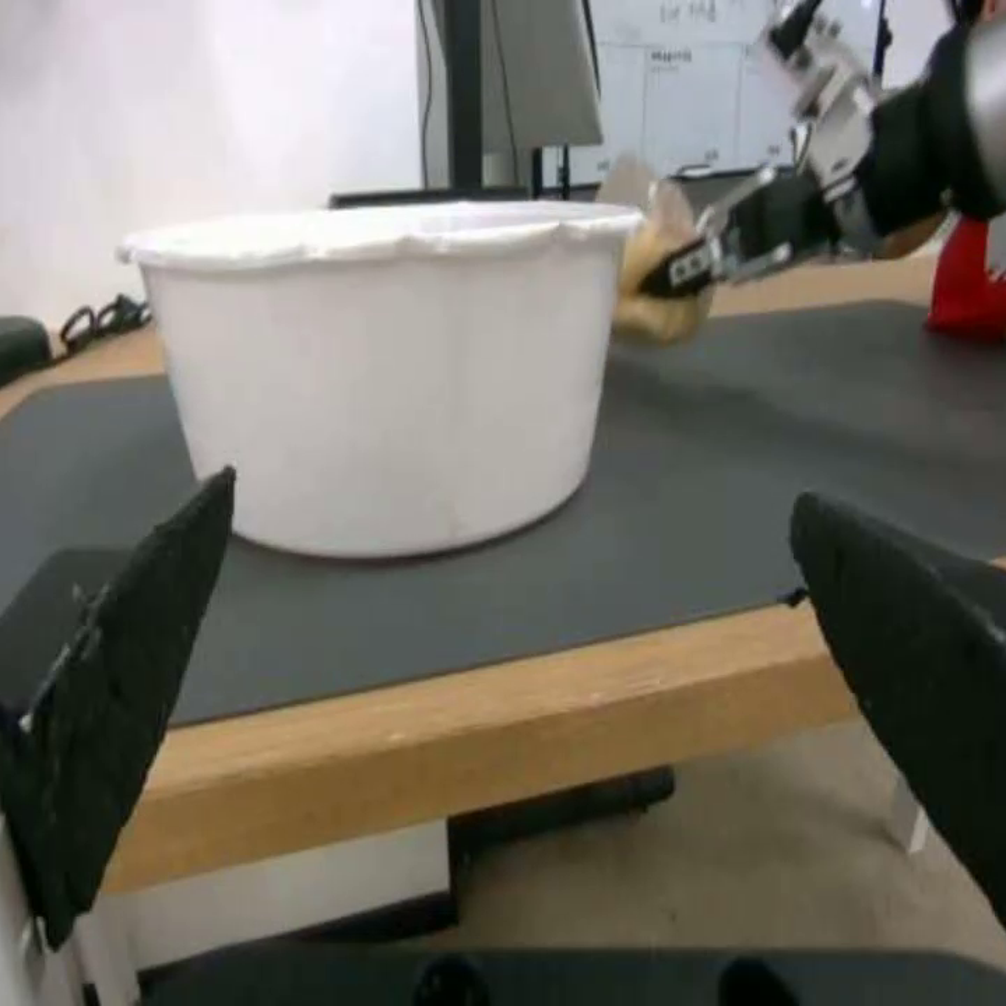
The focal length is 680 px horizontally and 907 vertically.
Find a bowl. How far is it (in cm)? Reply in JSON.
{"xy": [382, 377], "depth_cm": 23.9}
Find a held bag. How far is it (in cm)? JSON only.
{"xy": [662, 319], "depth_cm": 43.5}
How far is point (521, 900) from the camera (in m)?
1.100
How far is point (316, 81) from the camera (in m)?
0.738
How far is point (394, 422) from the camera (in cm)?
24.7
